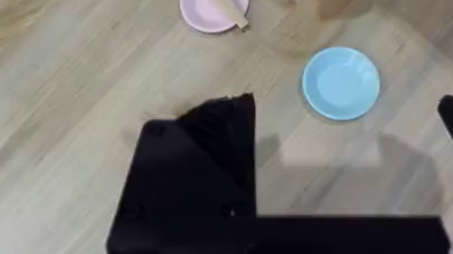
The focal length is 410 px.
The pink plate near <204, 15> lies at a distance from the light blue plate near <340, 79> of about 17.0cm.
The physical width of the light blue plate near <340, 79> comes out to 7.9cm.
